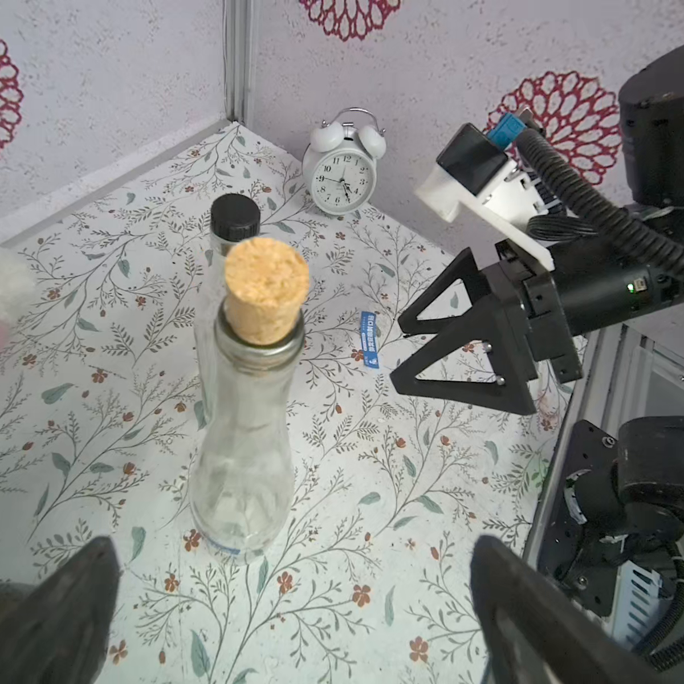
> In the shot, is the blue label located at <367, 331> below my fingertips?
No.
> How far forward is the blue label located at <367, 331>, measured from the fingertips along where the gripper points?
Approx. 40.1 cm.
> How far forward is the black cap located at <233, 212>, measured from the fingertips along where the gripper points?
Approx. 16.5 cm.
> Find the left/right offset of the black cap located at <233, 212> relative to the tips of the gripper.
Left 3.9 cm.
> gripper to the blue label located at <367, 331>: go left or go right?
Right.
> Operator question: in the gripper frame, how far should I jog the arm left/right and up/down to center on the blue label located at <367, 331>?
Right 8.9 cm / down 13.7 cm.
